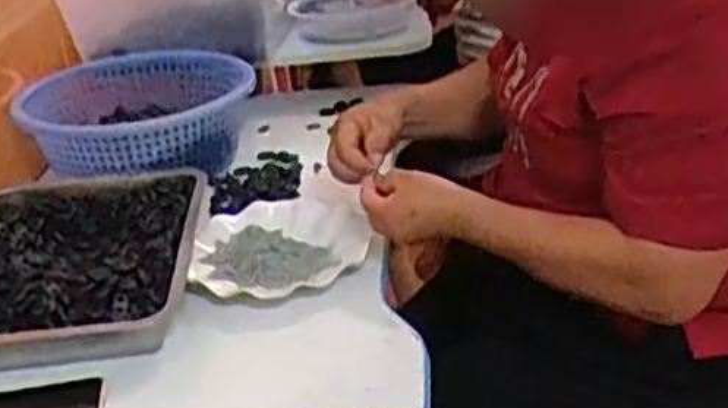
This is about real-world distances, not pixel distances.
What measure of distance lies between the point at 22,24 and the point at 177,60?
0.229 meters

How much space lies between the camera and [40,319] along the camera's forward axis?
2.788 feet

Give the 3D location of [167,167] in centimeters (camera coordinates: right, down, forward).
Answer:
(-22.8, -4.3, 114.9)

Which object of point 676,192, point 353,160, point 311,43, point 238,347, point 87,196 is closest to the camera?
point 676,192

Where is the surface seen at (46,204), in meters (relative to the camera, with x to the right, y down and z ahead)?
(-0.350, 0.000, 1.095)

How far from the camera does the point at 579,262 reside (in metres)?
0.796

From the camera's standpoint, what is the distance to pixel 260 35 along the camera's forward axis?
4.620 ft

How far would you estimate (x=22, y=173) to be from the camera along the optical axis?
44.80 inches

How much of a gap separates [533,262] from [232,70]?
58.9 cm

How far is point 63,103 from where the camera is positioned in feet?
4.271

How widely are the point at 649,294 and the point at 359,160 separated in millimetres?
326

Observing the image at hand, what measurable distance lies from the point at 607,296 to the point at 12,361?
515mm

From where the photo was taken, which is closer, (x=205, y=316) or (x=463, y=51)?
(x=205, y=316)

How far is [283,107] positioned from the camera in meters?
1.361

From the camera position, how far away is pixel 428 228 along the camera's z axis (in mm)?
849

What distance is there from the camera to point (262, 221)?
103.7 centimetres

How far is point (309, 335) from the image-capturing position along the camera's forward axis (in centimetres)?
86.1

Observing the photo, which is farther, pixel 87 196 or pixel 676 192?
pixel 87 196

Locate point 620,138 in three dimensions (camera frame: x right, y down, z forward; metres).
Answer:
(0.213, -0.055, 0.796)

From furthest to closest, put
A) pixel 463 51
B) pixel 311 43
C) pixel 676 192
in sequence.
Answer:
pixel 463 51 → pixel 311 43 → pixel 676 192

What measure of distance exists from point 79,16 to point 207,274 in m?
0.678

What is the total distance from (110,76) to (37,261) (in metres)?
0.406

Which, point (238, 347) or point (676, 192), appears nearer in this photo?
point (676, 192)
